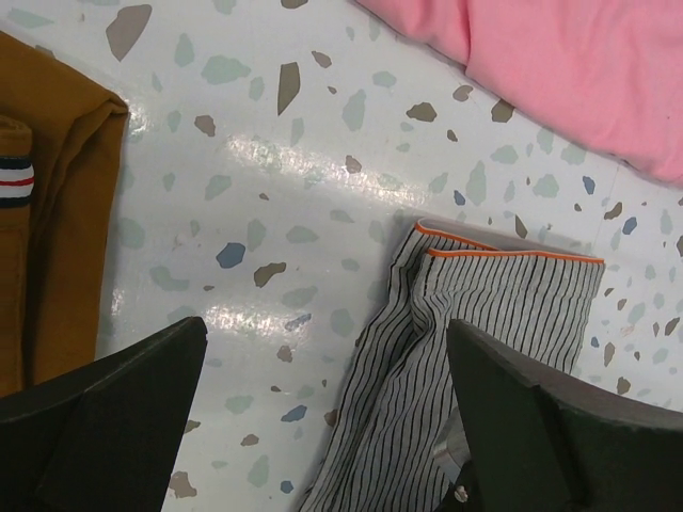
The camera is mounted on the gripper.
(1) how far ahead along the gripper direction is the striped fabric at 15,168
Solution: Approx. 3.7cm.
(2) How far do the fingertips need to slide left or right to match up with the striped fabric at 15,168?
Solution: About 10.5cm left.
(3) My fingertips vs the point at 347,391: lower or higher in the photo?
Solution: In the photo, the fingertips appear higher than the point at 347,391.
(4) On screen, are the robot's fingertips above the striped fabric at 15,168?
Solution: No.
